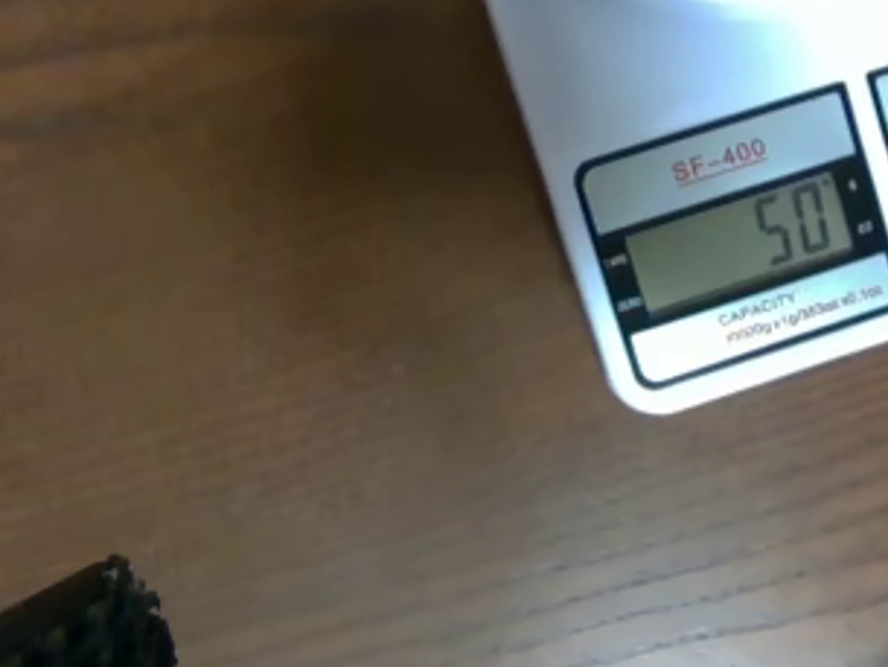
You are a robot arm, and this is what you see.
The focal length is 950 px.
A hand reaching in from which edge of the photo is less likely to knock the display, left or right? Return JSON. -> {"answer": "left"}
With the camera held level facing south, which way from centre lies the display, east or west? Return JSON. -> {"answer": "west"}
